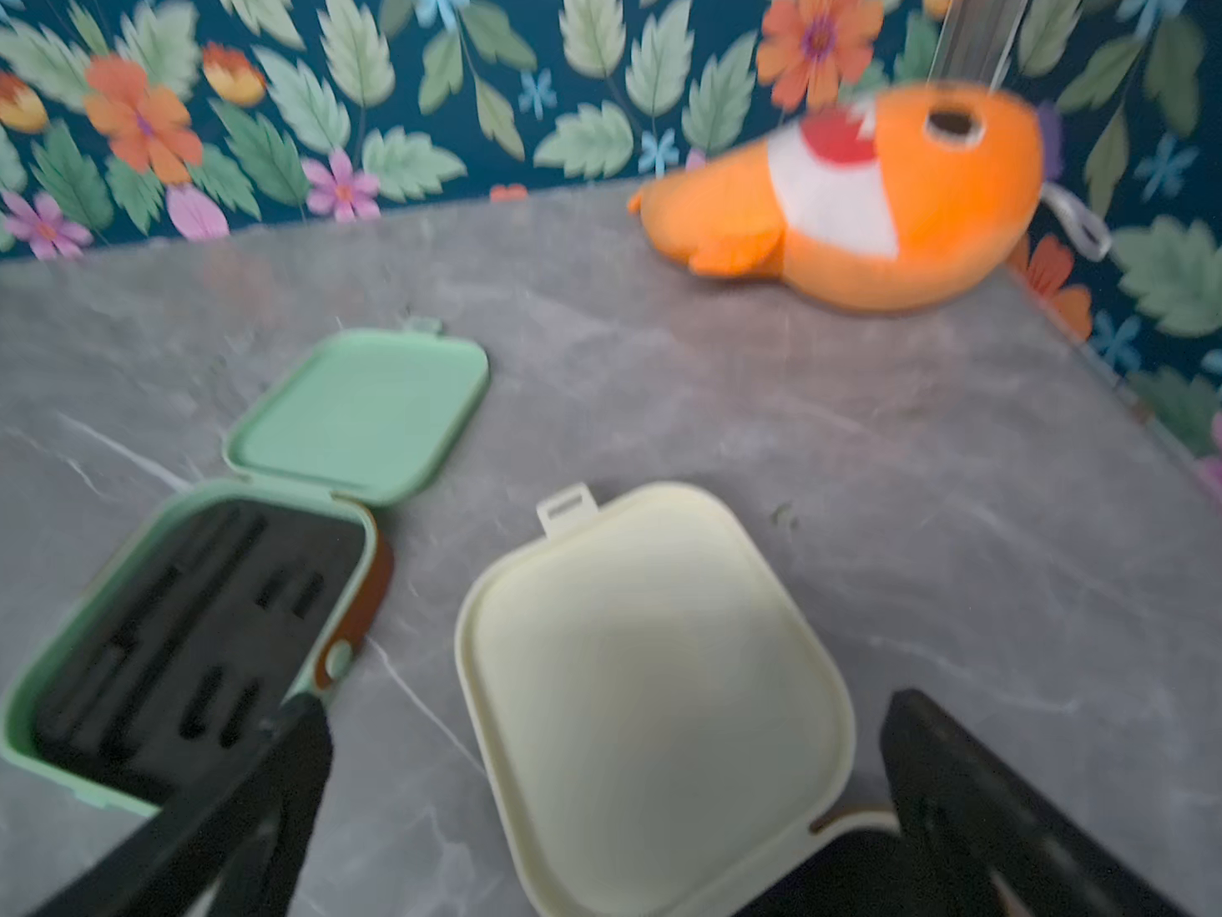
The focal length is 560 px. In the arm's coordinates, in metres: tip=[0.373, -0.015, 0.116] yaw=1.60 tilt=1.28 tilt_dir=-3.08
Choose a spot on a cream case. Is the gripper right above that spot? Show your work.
Cream case: at (647, 677)
Spot straight below the gripper: (610, 852)
Gap right in the picture ≈ 0.013 m
Gap up in the picture ≈ 0.039 m
Picture right, in the arm's axes = (cos(yaw), sin(yaw)) = (cos(1.60), sin(1.60)) = (-0.029, 1.000)
Picture up, in the arm's axes = (-sin(yaw), cos(yaw)) = (-1.000, -0.029)
Move = gap right × picture right + gap up × picture up = 0.013 × (-0.029, 1.000) + 0.039 × (-1.000, -0.029) = (-0.039, 0.012) m
New position = tip + move = (0.373, -0.015) + (-0.039, 0.012) = (0.334, -0.003) m
Distance to move = √((-0.039)² + 0.012²) = 0.041 m
Lined up (within 0.02 m)? 0.041 ≥ 0.02, so no
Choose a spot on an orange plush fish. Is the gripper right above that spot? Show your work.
Orange plush fish: at (871, 202)
Spot straight below the gripper: (610, 852)
Gap right in the picture ≈ 0.124 m
Gap up in the picture ≈ 0.198 m
Picture right, in the arm's axes = (cos(yaw), sin(yaw)) = (cos(1.60), sin(1.60)) = (-0.029, 1.000)
Picture up, in the arm's axes = (-sin(yaw), cos(yaw)) = (-1.000, -0.029)
Move = gap right × picture right + gap up × picture up = 0.124 × (-0.029, 1.000) + 0.198 × (-1.000, -0.029) = (-0.202, 0.118) m
New position = tip + move = (0.373, -0.015) + (-0.202, 0.118) = (0.171, 0.103) m
Distance to move = √((-0.202)² + 0.118²) = 0.234 m
Lined up (within 0.02 m)? 0.234 ≥ 0.02, so no
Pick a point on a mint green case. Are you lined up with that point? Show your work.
Mint green case: at (283, 576)
Spot straight below the gripper: (610, 852)
Gap right in the picture ≈ -0.128 m
Gap up in the picture ≈ 0.084 m
Picture right, in the arm's axes = (cos(yaw), sin(yaw)) = (cos(1.60), sin(1.60)) = (-0.029, 1.000)
Picture up, in the arm's axes = (-sin(yaw), cos(yaw)) = (-1.000, -0.029)
Move = gap right × picture right + gap up × picture up = -0.128 × (-0.029, 1.000) + 0.084 × (-1.000, -0.029) = (-0.080, -0.130) m
New position = tip + move = (0.373, -0.015) + (-0.080, -0.130) = (0.293, -0.145) m
Distance to move = √((-0.080)² + (-0.130)²) = 0.153 m
Lined up (within 0.02 m)? 0.153 ≥ 0.02, so no
